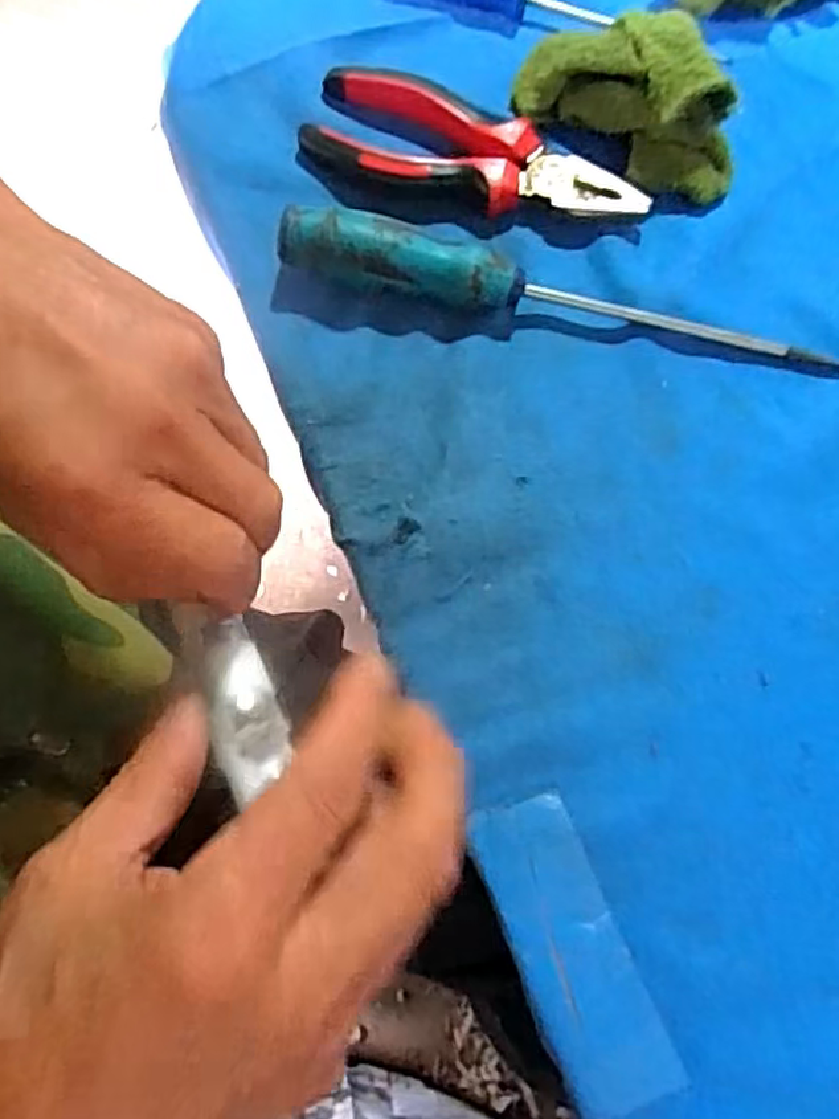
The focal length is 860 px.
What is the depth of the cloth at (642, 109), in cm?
39.0
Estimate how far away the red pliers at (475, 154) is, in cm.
39.7
